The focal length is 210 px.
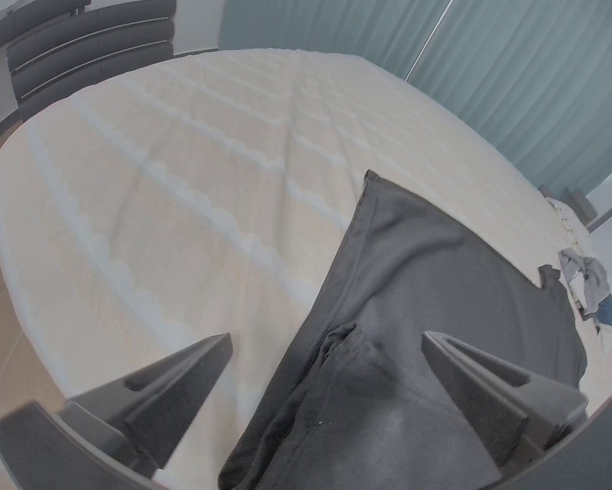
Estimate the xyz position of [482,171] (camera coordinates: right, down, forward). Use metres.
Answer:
(0.472, -0.197, 0.430)

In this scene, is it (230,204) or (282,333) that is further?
(230,204)

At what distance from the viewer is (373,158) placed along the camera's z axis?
0.862ft

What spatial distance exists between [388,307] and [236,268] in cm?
11.4

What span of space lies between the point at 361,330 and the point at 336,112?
1.084 feet

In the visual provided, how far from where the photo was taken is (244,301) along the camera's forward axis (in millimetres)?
127

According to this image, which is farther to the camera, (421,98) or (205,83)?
(421,98)

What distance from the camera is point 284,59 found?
430 millimetres

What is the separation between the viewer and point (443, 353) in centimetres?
6.9

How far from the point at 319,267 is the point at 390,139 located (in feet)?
0.942

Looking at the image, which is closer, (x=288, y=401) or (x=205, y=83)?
(x=288, y=401)

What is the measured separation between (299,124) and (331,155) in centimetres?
7.0

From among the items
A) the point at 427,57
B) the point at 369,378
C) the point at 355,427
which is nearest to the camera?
the point at 355,427

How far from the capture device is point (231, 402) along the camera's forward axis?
9.4 cm

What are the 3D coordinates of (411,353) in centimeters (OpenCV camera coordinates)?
(7.7, 8.2, 13.5)

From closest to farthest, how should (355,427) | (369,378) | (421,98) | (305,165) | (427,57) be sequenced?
1. (355,427)
2. (369,378)
3. (305,165)
4. (421,98)
5. (427,57)

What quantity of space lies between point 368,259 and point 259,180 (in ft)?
0.379

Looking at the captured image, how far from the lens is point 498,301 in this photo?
0.594ft

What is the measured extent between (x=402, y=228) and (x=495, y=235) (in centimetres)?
23.8

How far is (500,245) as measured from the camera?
262mm

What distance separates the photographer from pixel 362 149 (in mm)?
267

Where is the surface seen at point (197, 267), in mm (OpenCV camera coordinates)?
(-70, 15, 128)

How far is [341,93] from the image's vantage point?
379mm
